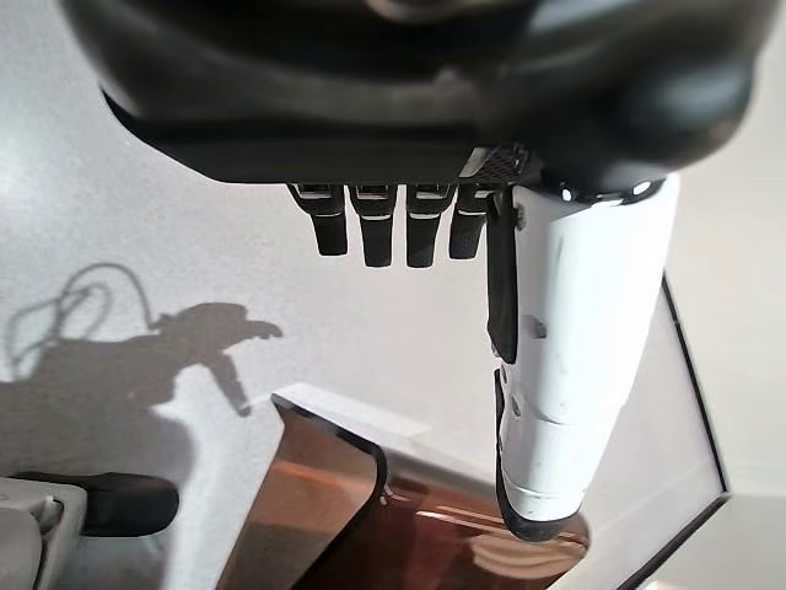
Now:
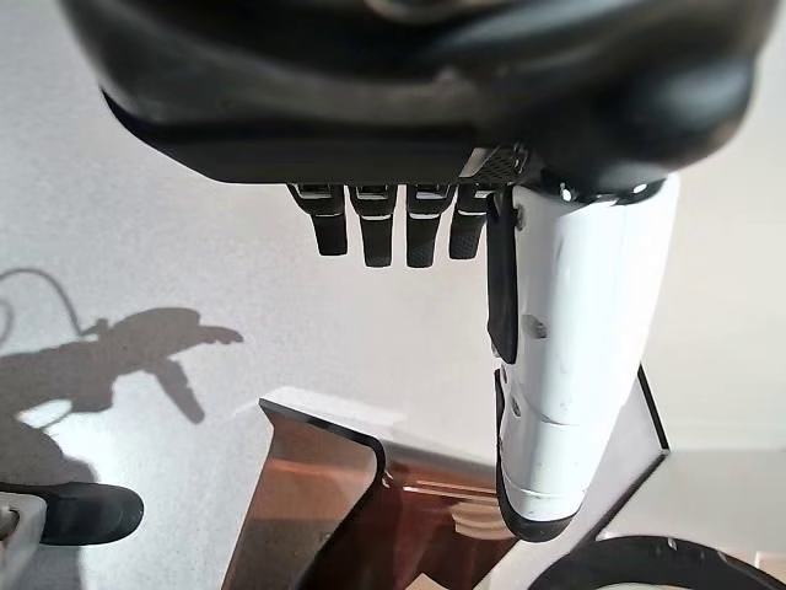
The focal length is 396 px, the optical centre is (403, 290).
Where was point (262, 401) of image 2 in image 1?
[274, 396]
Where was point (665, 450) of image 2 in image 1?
[726, 493]
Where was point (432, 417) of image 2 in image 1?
[458, 431]
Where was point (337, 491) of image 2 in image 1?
[346, 502]
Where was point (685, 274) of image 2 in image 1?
[758, 295]
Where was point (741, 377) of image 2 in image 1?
out of view
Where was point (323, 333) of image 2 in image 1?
[344, 330]
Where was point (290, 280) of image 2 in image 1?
[313, 272]
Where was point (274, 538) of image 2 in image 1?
[274, 547]
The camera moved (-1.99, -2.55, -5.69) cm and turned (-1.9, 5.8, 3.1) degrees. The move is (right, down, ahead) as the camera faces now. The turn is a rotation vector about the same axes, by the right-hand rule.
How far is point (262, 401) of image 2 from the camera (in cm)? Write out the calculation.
Match in image 1: (274, 396)
Lens distortion: small
With the camera's turn undone = (274, 396) rotated by (1.9, -5.8, -3.1) degrees = (235, 394)
Disparity in x = 235 - 262 = -27 px
Pixels from centre = 235 - 403 = -168 px
Depth = (focal length · move right - pixels from centre · move ahead) / disparity = (396 · (-1.99) - (-168) · (-5.69)) / (-27) = (-788.04 - 955.92) / (-27) = -1743.96 / (-27) = 64.6 cm
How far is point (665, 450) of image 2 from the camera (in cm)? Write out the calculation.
Match in image 1: (726, 493)
Lens distortion: small
With the camera's turn undone = (726, 493) rotated by (1.9, -5.8, -3.1) degrees = (669, 448)
Disparity in x = 669 - 665 = 4 px, too small to triangulate
Estimated depth ≈ 150.1 cm
